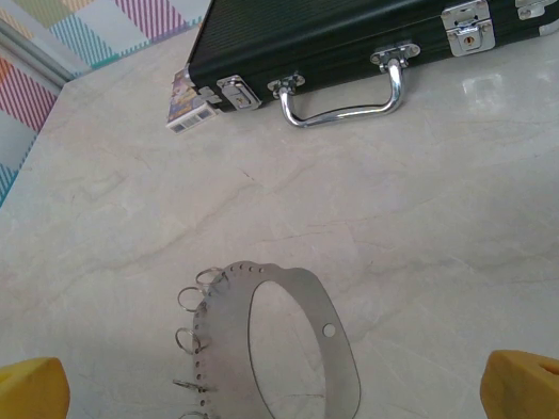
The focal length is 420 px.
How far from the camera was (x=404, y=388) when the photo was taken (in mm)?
229

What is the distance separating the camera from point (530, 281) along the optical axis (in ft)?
0.725

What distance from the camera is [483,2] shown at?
26.0 centimetres

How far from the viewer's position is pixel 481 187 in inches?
10.20

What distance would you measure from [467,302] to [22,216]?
0.609 metres

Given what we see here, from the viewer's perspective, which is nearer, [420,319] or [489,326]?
[489,326]

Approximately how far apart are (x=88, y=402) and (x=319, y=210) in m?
0.261

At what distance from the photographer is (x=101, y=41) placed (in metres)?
0.704

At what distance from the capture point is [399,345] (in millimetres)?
241

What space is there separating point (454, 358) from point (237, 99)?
0.280 m

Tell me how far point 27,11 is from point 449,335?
78.7cm

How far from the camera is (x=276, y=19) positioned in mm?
346

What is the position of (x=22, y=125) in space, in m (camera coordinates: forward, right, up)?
(0.761, -0.476, 0.156)

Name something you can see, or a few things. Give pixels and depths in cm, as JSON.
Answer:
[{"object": "table", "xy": [292, 380], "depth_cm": 26.5}, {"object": "chrome handle", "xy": [344, 97], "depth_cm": 35.6}]

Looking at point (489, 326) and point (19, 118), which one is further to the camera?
point (19, 118)

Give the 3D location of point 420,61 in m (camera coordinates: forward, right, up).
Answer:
(0.313, 0.104, 0.109)

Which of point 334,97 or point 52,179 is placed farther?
point 52,179

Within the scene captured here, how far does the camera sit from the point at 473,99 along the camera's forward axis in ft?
0.953
